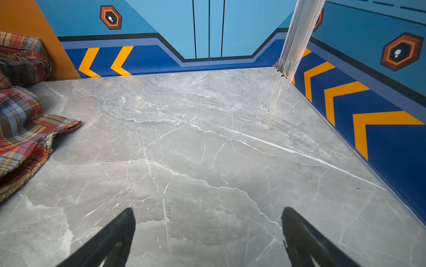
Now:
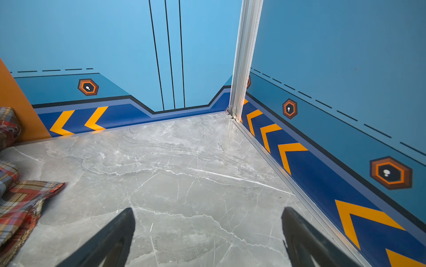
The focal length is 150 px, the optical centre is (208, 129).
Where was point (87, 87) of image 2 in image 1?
[110, 18]
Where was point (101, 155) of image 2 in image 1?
[121, 99]
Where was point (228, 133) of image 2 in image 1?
[277, 91]
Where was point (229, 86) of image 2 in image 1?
[285, 29]
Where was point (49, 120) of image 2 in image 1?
[76, 57]
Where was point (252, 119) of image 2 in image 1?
[313, 78]
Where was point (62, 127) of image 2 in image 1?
[90, 68]
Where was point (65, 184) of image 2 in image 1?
[82, 123]
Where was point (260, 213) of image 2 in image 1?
[323, 204]
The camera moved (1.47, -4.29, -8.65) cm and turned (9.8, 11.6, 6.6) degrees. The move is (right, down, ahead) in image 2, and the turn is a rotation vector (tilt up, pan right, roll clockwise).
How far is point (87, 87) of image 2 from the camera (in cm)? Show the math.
In image 1: (110, 18)
Lens distortion: small, but non-square pixels can throw off triangulation
Depth ≈ 40.5 cm
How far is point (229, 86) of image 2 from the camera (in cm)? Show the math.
In image 1: (285, 29)
Lens distortion: small, but non-square pixels can throw off triangulation
Depth ≈ 55.5 cm
